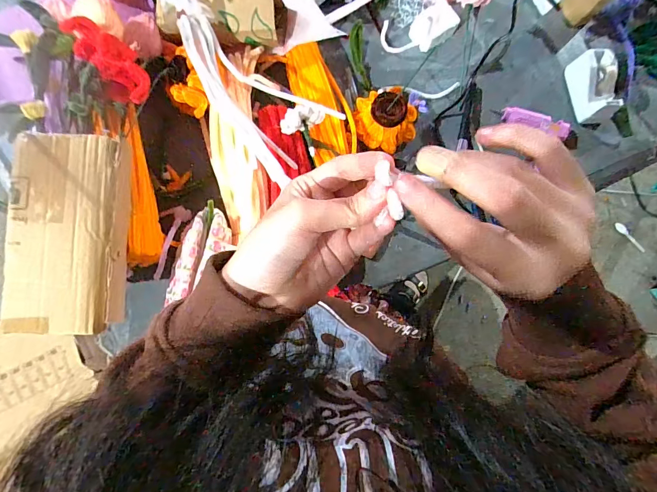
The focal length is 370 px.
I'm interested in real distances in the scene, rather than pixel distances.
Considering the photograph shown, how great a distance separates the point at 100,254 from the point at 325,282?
30.3cm

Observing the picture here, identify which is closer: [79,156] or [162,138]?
[79,156]

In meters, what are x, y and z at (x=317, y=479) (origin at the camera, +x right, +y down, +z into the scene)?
(-0.005, 0.109, 0.172)

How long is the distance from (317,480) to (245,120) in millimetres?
432

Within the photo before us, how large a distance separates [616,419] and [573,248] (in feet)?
0.455

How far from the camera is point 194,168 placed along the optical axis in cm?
53.0

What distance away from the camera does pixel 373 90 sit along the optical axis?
1.863 feet

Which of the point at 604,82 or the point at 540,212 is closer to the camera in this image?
the point at 540,212

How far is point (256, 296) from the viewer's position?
0.714ft

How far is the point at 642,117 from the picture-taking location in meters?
0.598

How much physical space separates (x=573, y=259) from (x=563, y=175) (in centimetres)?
4.3

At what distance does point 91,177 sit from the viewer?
16.35 inches

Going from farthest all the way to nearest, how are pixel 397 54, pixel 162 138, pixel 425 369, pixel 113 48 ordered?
pixel 397 54 > pixel 162 138 > pixel 113 48 > pixel 425 369

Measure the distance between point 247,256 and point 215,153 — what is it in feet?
1.115

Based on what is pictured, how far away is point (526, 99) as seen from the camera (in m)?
0.582

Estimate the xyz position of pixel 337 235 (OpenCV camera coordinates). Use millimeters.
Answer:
(6, -7, 244)

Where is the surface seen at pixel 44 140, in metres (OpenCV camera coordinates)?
(-0.319, -0.119, 0.413)

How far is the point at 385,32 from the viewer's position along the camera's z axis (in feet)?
1.910

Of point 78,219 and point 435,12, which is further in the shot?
point 435,12

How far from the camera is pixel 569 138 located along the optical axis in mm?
586

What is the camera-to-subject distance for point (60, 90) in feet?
1.542

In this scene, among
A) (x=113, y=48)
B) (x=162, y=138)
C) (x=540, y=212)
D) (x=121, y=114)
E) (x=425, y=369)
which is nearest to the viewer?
(x=540, y=212)

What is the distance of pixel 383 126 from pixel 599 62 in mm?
334
